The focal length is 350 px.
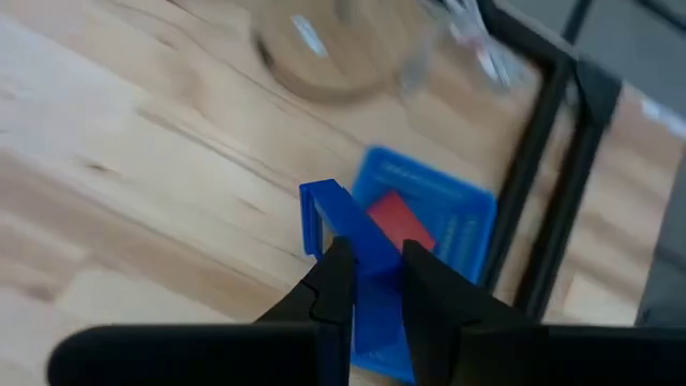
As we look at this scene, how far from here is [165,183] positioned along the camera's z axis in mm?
283

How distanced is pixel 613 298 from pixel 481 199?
0.219 m

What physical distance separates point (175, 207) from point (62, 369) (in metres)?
0.269

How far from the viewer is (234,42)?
311 mm

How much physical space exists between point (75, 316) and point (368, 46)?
0.315 metres

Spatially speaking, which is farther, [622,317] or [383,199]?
[622,317]

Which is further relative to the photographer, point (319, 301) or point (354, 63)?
point (354, 63)

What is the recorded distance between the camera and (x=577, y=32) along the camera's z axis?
1.245 ft

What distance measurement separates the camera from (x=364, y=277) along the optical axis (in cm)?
9.0

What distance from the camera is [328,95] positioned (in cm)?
30.5

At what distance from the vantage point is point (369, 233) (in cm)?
10.9

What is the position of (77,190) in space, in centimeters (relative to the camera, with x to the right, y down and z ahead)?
(-20.6, -0.3, 26.8)

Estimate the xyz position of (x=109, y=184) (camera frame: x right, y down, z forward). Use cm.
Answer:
(-18.4, -0.7, 27.4)

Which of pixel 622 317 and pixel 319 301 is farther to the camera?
pixel 622 317

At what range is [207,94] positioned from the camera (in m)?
0.300

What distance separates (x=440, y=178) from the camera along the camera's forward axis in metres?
0.274

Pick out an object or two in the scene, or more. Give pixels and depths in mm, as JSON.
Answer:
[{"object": "flat blue tray", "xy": [456, 232], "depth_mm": 310}]

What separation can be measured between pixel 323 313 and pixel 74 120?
308 mm
